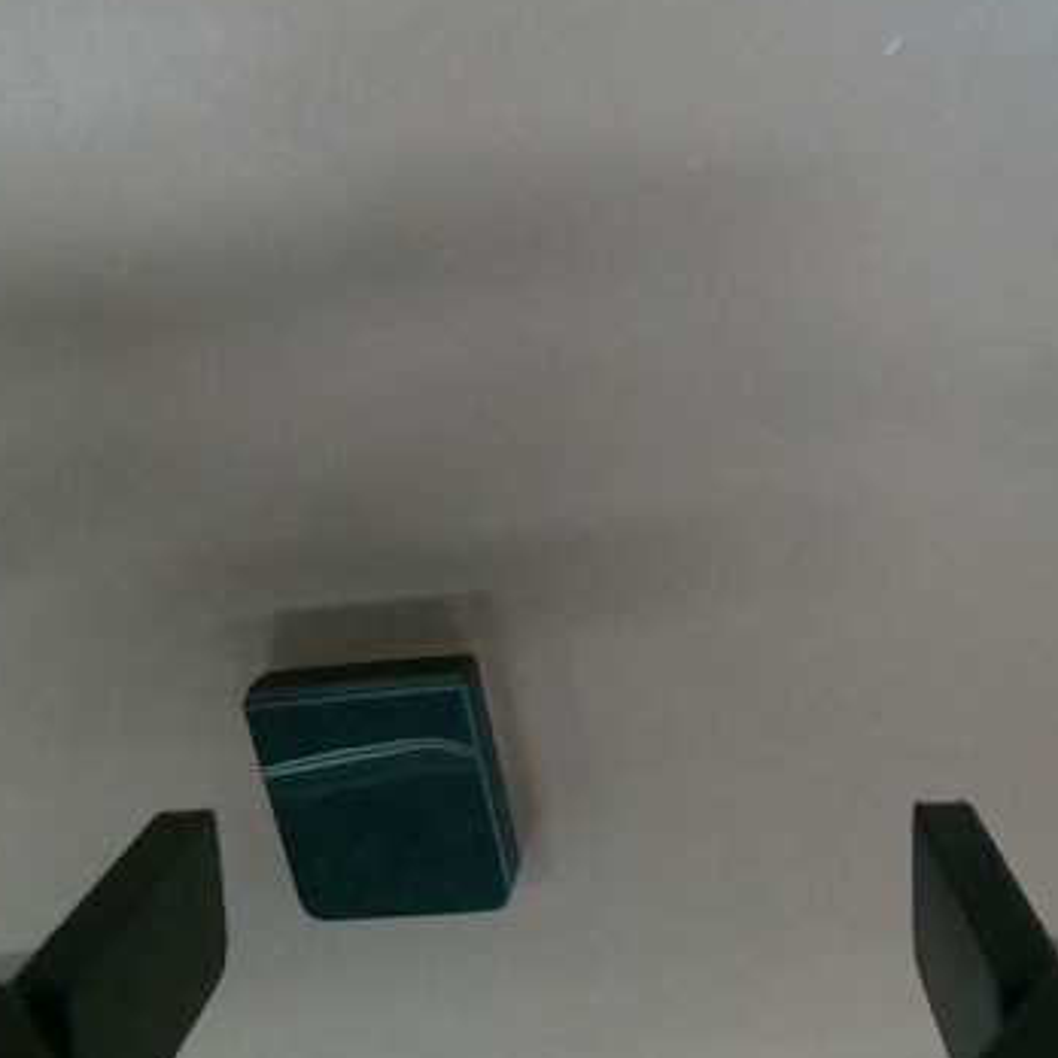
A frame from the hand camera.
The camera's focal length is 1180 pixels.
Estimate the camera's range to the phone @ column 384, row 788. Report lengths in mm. 361
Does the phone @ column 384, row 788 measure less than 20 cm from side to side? yes
